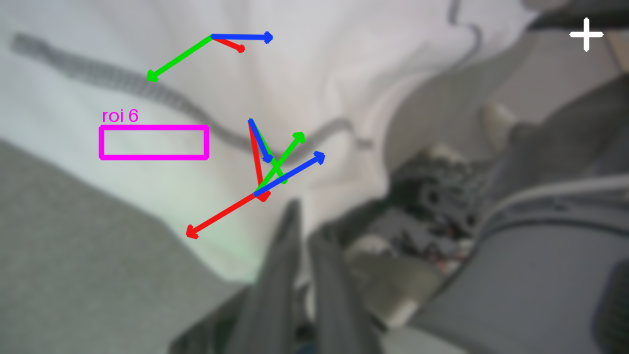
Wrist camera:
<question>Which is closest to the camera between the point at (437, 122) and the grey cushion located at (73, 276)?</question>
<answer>the grey cushion located at (73, 276)</answer>
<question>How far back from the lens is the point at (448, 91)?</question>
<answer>roughly 9.4 inches</answer>
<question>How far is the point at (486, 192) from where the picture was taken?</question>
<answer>roughly 18.3 inches</answer>
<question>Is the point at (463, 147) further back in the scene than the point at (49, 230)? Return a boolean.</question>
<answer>true</answer>
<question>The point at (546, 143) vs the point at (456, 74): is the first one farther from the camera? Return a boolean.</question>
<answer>true</answer>
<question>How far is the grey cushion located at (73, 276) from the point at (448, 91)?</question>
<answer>roughly 12.1 inches</answer>
